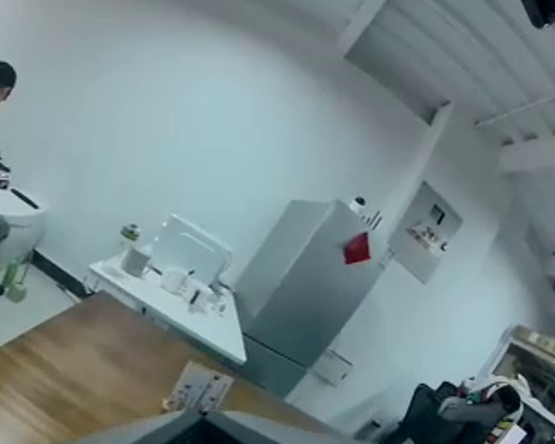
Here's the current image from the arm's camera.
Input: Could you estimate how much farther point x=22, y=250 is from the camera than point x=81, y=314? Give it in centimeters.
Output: 99 centimeters behind.
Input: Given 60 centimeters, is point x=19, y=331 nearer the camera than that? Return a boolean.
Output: False
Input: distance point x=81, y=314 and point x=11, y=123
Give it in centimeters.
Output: I get 226 centimeters.
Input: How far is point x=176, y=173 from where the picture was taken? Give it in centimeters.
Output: I'd say 188 centimeters.
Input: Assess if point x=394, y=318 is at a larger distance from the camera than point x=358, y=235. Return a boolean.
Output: True
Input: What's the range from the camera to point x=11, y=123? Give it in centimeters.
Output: Roughly 160 centimeters from the viewpoint.
